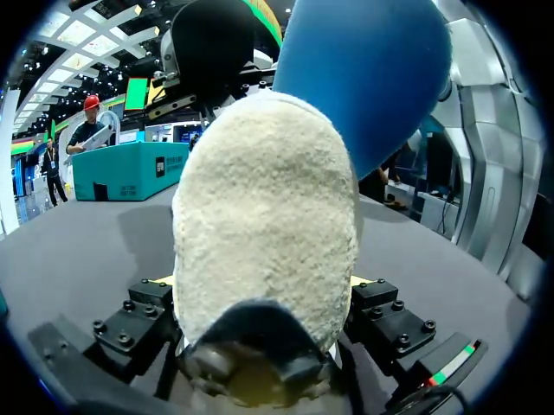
nearest to cam (point (x=399, y=277)|point (x=363, y=212)): point (x=399, y=277)
nearest to cam (point (x=135, y=165)|point (x=390, y=290)): point (x=390, y=290)
nearest to cam (point (x=215, y=265)|point (x=404, y=243)): point (x=215, y=265)
camera-to-point (x=369, y=299) distance: 62mm
measured distance point (x=404, y=243) to point (x=399, y=277): 100mm
